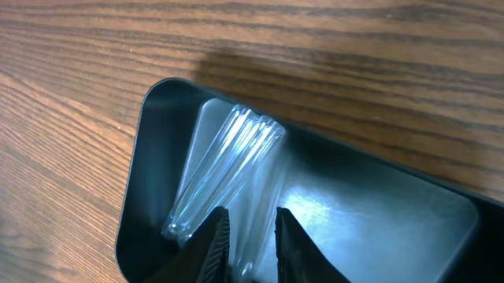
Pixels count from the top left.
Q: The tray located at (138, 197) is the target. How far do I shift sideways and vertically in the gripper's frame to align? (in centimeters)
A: Left: 7.0 cm, then down: 3.0 cm
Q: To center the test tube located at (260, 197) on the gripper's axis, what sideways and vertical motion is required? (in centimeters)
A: Right: 0.5 cm, then down: 3.4 cm
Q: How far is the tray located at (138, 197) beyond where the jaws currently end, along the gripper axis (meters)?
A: 0.049 m
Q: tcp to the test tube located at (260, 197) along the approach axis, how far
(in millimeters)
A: 55 mm
